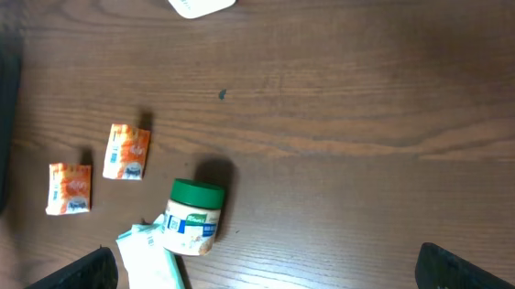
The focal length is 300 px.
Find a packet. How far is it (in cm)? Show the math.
Position in the image: (126, 152)
Endpoints: (121, 178), (131, 126)
Apparent size = sqrt((131 - 121)^2 + (178 - 126)^2) = 53 px
Physical size: about 7.3 cm
Depth = focal length * physical size / apparent size = 300 * 7.3 / 53 = 41.3 cm
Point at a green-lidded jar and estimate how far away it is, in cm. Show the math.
Position in the image: (195, 202)
Endpoints: (165, 211), (216, 224)
Apparent size = sqrt((216 - 165)^2 + (224 - 211)^2) = 53 px
Physical size: about 6.4 cm
Depth = focal length * physical size / apparent size = 300 * 6.4 / 53 = 36.2 cm
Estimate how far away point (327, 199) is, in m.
0.368
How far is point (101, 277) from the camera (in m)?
0.088
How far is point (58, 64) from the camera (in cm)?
51.1
